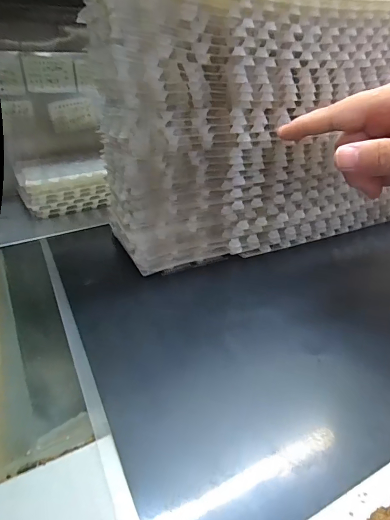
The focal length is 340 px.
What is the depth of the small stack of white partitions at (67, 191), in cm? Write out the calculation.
Opposite edges: (18, 191), (107, 182)
True size ≈ 11.3 cm
Size in the image = √((107 − 18)² + (191 − 182)²) = 89 px
Distance from the camera = focal length × true size / size in the image = 340 × 11.3 / 89 = 43.2 cm
